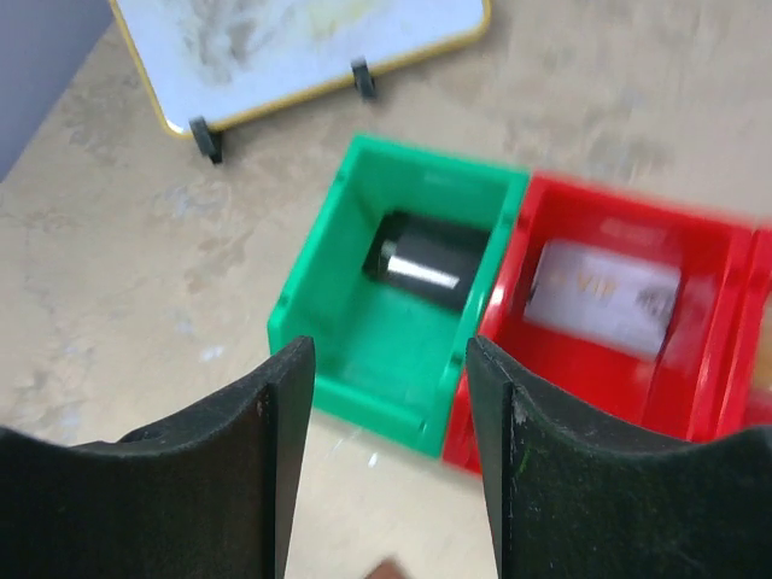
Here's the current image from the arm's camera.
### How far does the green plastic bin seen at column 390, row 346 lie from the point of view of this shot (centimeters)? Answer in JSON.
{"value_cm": 34.7}

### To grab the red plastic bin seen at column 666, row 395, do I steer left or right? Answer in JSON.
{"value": "right"}

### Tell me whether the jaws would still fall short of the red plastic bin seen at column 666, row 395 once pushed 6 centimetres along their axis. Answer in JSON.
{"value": false}

